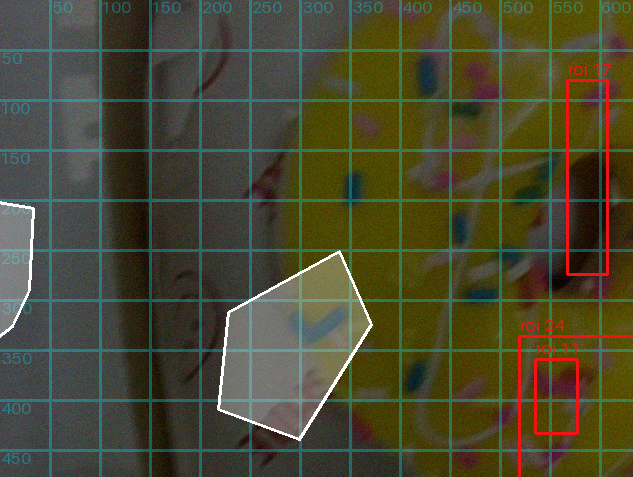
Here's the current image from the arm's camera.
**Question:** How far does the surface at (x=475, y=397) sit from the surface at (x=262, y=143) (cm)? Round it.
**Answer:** 5

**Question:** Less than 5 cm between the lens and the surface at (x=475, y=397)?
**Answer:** Nope

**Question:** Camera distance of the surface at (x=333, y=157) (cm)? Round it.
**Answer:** 12

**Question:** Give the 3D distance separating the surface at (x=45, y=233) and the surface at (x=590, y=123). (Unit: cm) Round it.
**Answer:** 9

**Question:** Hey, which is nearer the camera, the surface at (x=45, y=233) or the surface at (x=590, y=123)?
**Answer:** surface at (x=590, y=123)

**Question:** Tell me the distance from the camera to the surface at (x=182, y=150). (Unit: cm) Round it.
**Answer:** 14

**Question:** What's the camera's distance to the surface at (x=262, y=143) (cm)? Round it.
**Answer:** 14

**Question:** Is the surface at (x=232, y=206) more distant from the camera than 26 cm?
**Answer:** Nope

